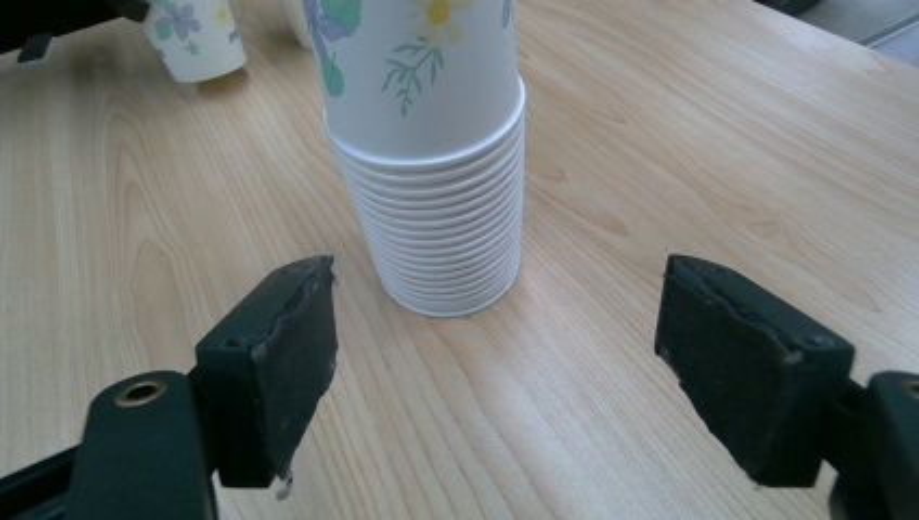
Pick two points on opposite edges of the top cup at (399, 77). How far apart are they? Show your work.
Physical size ≈ 5.8 cm
Endpoints: (324, 84), (516, 67)
Size in pixels = √((516 − 324)² + (84 − 67)²) = 193 px
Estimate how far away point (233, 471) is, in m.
0.071
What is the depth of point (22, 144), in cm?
33.4
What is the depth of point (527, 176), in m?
0.273
